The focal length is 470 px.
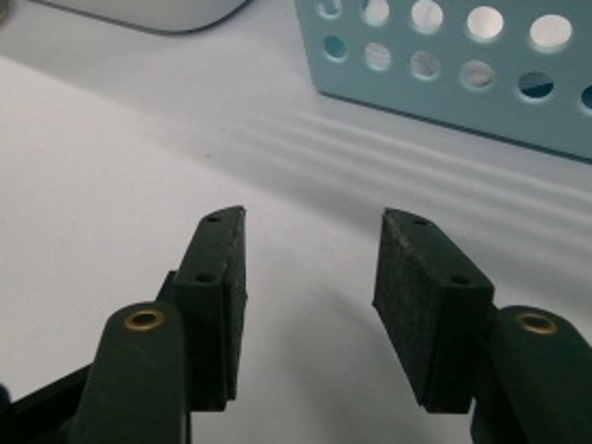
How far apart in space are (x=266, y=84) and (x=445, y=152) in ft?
0.249

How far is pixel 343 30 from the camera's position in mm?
142

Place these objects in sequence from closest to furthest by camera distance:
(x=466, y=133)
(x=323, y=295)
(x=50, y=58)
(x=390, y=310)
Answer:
(x=390, y=310) → (x=323, y=295) → (x=466, y=133) → (x=50, y=58)

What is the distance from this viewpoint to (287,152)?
157 mm

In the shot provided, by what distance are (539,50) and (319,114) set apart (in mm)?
72

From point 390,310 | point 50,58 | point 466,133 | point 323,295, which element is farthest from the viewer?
point 50,58

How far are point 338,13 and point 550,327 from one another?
0.107 m

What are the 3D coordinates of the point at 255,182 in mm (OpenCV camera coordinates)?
(-13, -13, 152)

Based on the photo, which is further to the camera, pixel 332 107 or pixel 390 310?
pixel 332 107

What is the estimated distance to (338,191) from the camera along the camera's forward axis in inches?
5.67

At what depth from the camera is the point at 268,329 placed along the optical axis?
12.0 cm

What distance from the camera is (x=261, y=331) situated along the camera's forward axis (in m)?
0.120

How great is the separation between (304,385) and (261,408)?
0.011m

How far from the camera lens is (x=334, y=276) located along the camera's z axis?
4.98 inches

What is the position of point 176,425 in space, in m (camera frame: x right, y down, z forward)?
(-0.013, 0.022, 0.050)

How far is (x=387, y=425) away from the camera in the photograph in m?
0.102

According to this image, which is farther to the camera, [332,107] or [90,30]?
[90,30]

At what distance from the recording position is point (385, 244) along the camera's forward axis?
94mm

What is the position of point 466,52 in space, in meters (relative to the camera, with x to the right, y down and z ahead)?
(0.045, -0.045, 0.126)

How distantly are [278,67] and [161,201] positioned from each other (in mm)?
75

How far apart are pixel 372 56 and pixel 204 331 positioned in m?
0.108

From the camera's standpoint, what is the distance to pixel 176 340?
0.064m
